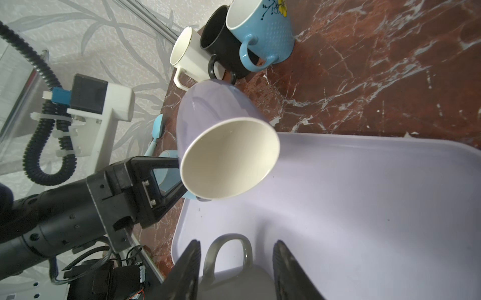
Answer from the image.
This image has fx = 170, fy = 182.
Lining my fingers up with the light-blue mug at (258, 21) takes a sideways move of 1.4 inches to the right.
The depth at the white mug at (189, 57) is 13.8 inches.
To face the white mug at (189, 57) head-on, the hand should translate 3.5 inches to the left and 3.6 inches up.
